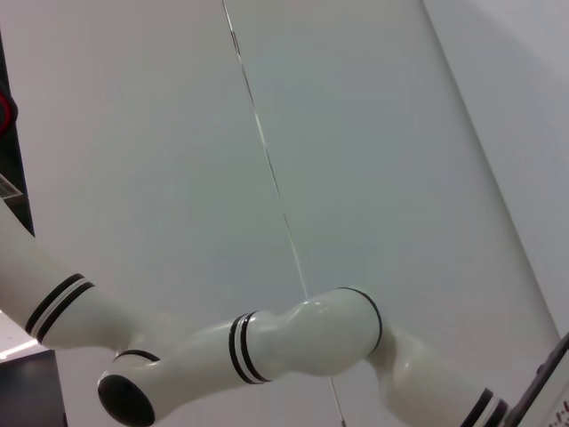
> What is the true 3D distance from the point at (384, 190) to the point at (91, 209)? [centimeters] Answer in a sentence.
The 3D distance between the point at (384, 190) and the point at (91, 209) comes to 52.6 cm.
> Where along the depth axis is the point at (356, 65), counting from the camera? [centimeters] Answer in a sentence.
The picture puts the point at (356, 65) at a depth of 107.4 cm.
> Check which of the point at (253, 342) and the point at (135, 69) is farther from the camera. Answer in a sentence.
Looking at the point at (253, 342) and the point at (135, 69), the one further back is the point at (135, 69).
> What distance separates the point at (384, 190) from the camera? [centimeters] Answer in a sentence.
In this image, the depth of the point at (384, 190) is roughly 99.6 cm.
> Compute the depth of the point at (497, 21) in camera coordinates. [centimeters] Answer in a sentence.
The point at (497, 21) appears at a camera distance of 91.8 cm.
> From this vantage point, how far off is the point at (91, 209)? [centimeters] Answer in a sentence.
The point at (91, 209) sits 94.7 cm from the camera.
